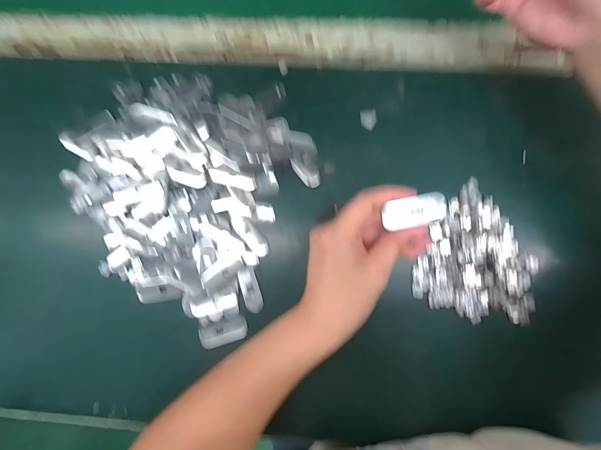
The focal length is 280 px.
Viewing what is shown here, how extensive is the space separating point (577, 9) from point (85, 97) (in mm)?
461

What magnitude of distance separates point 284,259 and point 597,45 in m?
0.301

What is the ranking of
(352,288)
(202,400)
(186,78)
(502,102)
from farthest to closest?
(186,78)
(502,102)
(202,400)
(352,288)

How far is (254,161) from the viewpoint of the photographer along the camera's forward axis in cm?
30.9

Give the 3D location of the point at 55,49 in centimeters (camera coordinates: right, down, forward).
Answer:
(-29.0, -20.8, 33.7)

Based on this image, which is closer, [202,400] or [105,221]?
[202,400]

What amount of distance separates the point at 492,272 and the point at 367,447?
20.2 centimetres

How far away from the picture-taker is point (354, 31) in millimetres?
317

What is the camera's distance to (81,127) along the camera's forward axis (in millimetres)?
321

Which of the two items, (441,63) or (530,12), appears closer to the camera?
(530,12)

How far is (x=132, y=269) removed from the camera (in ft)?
0.996

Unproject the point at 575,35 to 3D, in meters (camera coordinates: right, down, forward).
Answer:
(0.203, -0.140, 0.210)

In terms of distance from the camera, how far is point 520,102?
0.965 feet

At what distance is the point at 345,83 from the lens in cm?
31.3

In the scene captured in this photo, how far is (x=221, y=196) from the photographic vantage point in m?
0.304

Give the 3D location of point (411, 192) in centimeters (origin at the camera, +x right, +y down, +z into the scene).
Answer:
(8.7, -2.5, 22.4)

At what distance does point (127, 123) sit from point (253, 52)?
0.161 m

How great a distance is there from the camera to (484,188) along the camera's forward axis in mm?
295

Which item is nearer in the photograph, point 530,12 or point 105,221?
point 530,12

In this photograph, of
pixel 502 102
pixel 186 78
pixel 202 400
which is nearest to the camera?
pixel 202 400

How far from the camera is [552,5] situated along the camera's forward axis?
0.209 metres

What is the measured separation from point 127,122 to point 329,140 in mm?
222

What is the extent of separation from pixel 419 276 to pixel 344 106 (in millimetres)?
198
